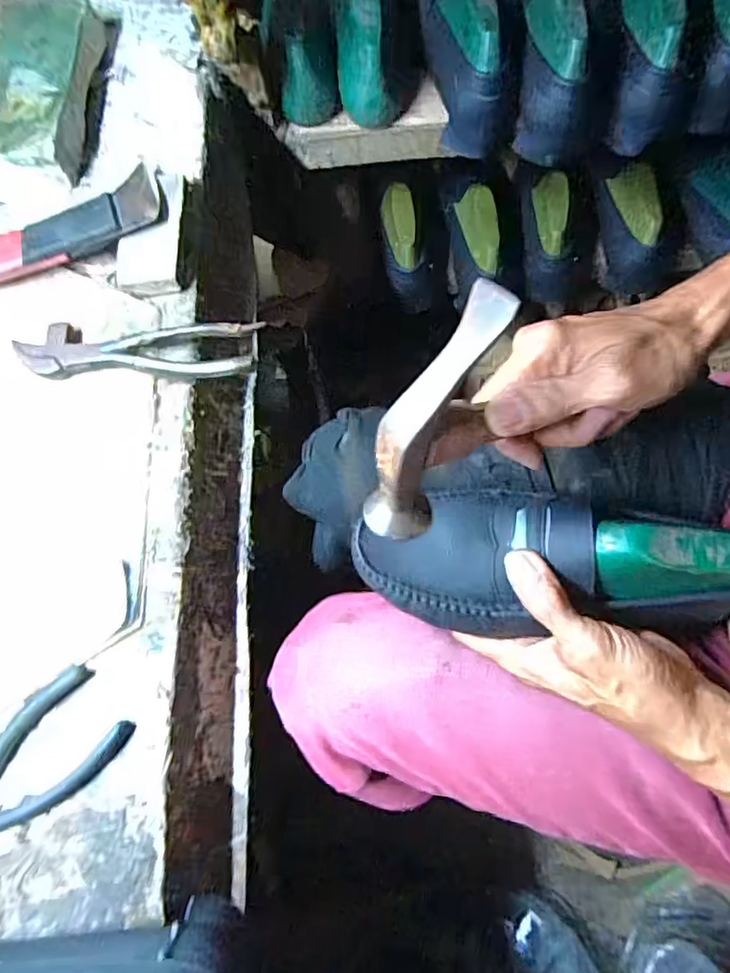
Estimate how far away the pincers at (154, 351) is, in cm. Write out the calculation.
Edges: (14, 351), (256, 351)
Actual span ≈ 18.2 cm
Span in pixels = 256 - 14 = 242 px
Focal length ≈ 580 px
Depth = focal length × actual span / span in pixels = 580 × 18.2 / 242 = 43.6 cm
